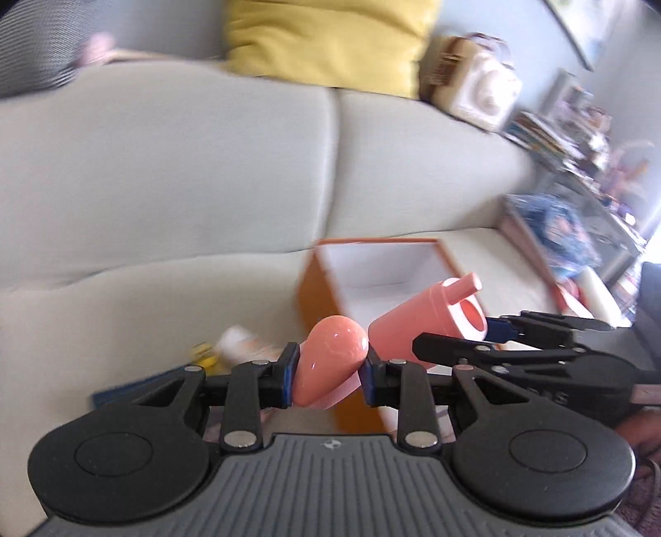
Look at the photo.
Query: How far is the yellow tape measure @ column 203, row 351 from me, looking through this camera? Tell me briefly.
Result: 32.9 centimetres from the camera.
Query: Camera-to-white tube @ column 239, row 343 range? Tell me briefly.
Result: 34.7 centimetres or so.
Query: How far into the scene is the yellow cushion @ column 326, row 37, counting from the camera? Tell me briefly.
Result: 41.7 centimetres, roughly.
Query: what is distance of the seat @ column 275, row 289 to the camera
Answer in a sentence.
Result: It's roughly 44.6 centimetres from the lens.
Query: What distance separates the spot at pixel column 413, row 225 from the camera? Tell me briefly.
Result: About 72.0 centimetres.
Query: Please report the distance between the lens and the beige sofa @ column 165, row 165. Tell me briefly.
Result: About 34.8 centimetres from the camera.
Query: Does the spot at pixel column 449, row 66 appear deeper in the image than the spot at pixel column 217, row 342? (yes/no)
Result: Yes.
